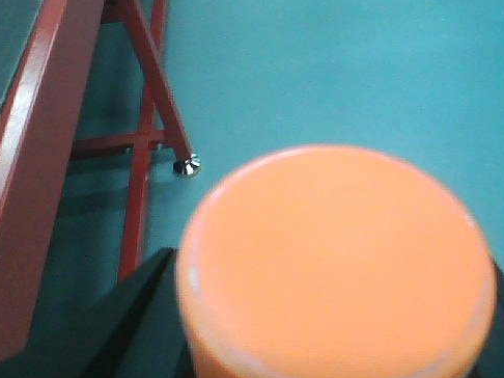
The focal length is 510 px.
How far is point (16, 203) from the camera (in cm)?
50.5
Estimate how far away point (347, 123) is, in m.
1.537
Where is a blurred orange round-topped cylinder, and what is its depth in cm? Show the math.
Location: (336, 260)
Edges: (176, 275), (495, 275)
Apparent size = 495 - 176 = 319 px
Actual size ≈ 5.2 cm
Distance from the camera = focal length × actual size / apparent size = 510 × 5.2 / 319 = 8.3 cm
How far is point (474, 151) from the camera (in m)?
1.408
